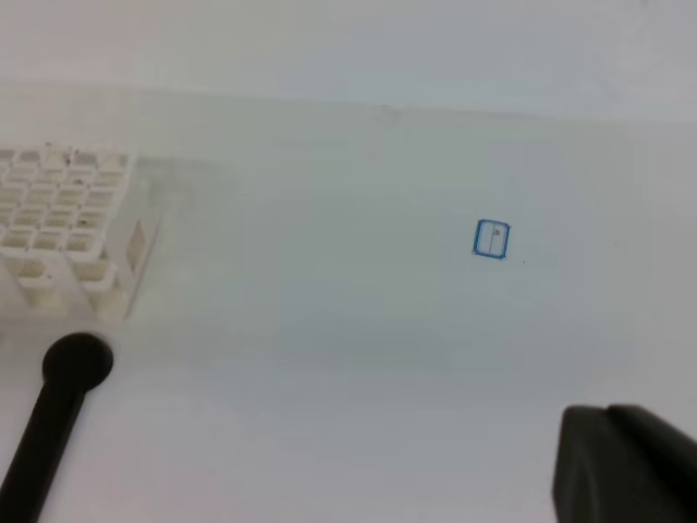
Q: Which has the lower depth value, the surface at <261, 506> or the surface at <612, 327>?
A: surface at <261, 506>
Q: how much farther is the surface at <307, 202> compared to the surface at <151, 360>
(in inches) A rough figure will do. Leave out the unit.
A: 4
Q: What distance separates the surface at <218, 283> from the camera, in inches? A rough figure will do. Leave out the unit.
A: 18
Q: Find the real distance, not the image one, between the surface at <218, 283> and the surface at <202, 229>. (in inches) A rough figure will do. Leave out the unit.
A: 2
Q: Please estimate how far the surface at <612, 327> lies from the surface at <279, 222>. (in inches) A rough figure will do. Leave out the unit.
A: 10
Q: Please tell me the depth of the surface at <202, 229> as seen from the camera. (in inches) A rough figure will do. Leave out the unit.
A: 20
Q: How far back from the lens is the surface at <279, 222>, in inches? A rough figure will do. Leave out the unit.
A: 20
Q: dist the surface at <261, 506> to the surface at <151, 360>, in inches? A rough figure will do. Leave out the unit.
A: 5
